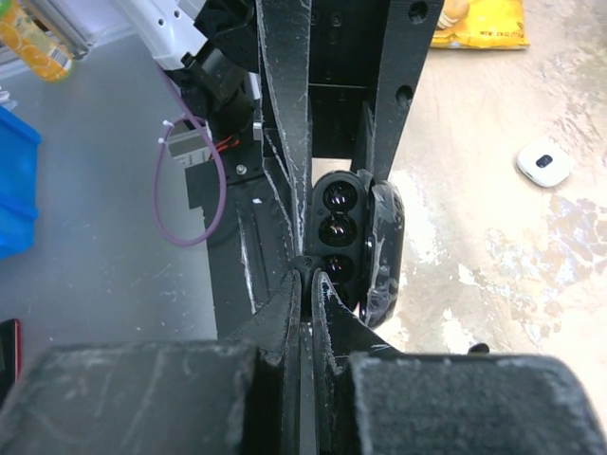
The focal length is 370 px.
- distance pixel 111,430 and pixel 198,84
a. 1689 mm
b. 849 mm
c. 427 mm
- c.
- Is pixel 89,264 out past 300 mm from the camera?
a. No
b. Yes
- b.
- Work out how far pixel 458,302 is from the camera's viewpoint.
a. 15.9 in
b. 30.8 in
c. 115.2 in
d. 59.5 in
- a.
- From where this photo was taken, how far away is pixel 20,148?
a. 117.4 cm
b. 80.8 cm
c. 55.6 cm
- c.
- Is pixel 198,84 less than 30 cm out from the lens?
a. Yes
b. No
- b.
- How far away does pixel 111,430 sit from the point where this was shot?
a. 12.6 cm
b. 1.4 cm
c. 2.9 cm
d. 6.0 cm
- c.
